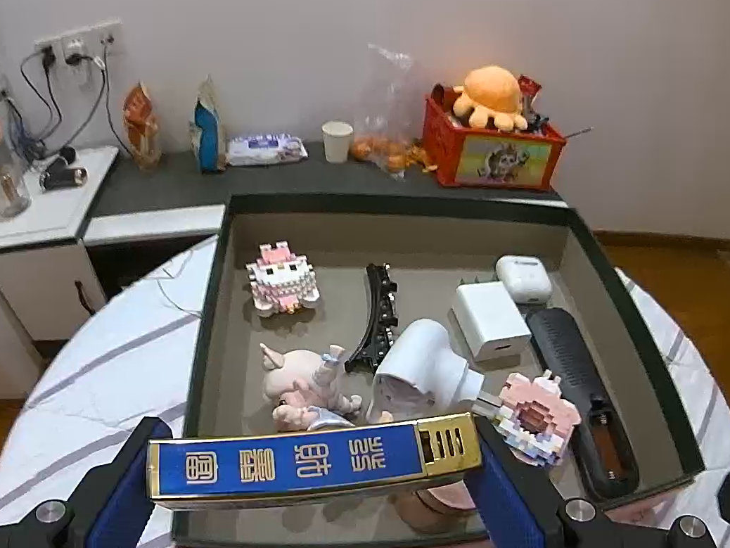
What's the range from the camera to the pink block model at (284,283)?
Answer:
0.280 m
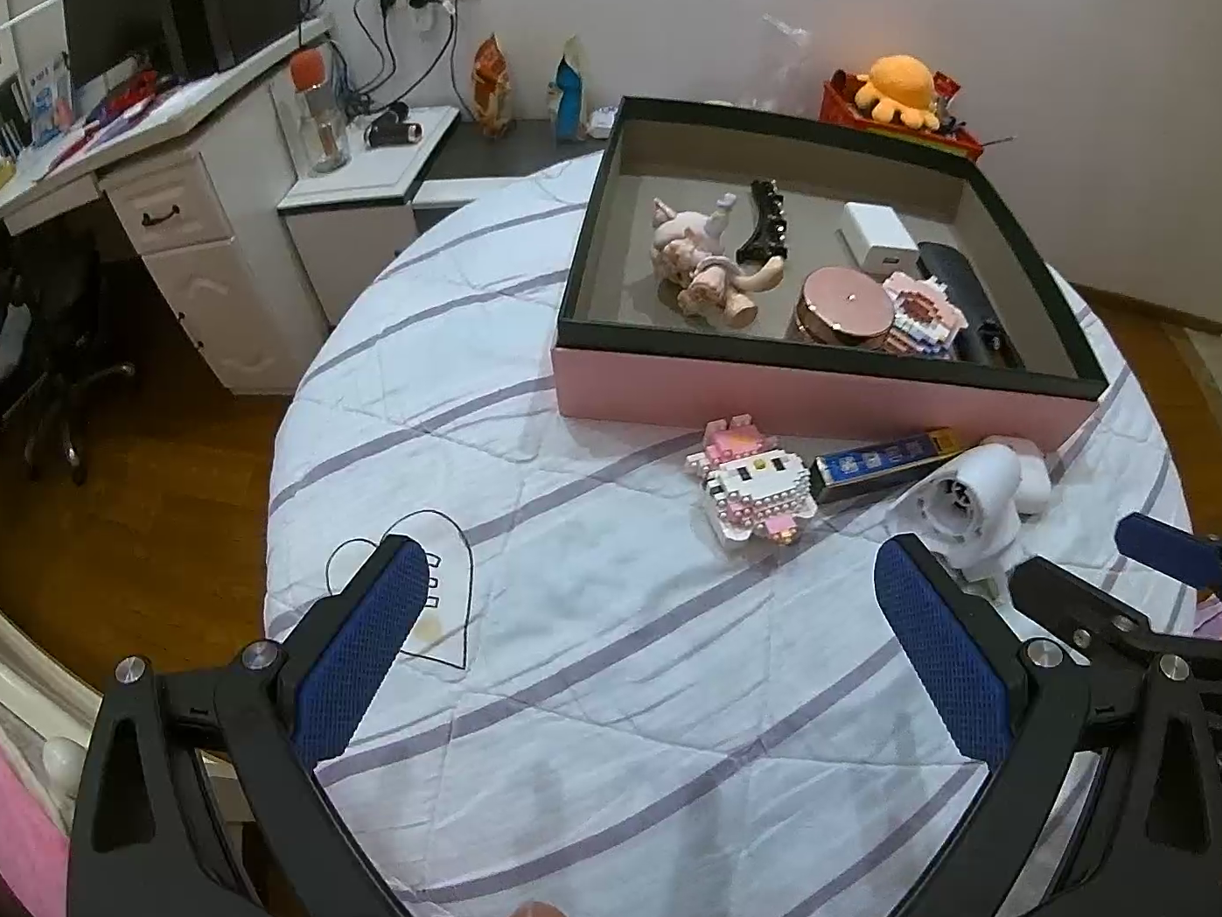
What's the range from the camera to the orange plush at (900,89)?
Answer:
0.887 m
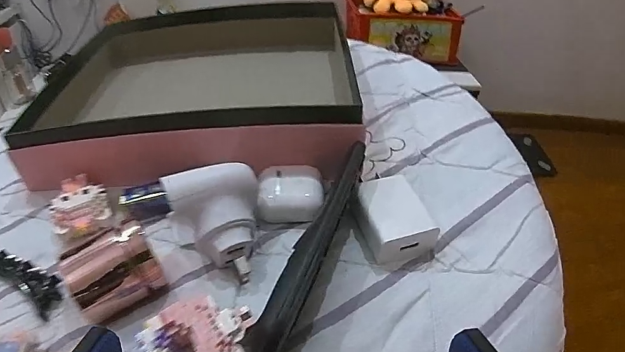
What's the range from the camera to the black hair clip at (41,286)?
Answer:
0.215 m
